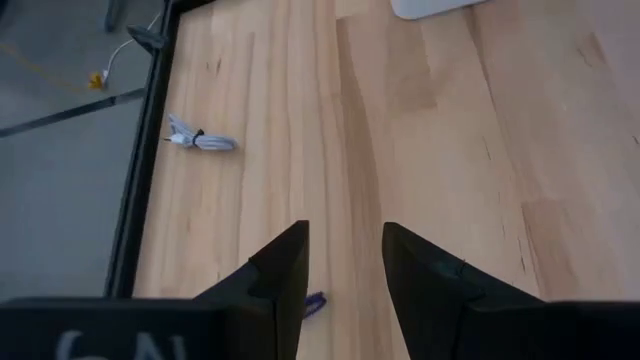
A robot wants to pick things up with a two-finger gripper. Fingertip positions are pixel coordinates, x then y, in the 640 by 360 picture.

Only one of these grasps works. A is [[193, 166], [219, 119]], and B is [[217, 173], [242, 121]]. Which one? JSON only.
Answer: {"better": "A", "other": "off_balance"}

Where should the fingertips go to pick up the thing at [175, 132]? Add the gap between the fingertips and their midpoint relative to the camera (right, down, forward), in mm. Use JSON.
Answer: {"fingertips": [[191, 156], [209, 125]], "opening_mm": 43, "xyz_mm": [-146, -51, 389]}

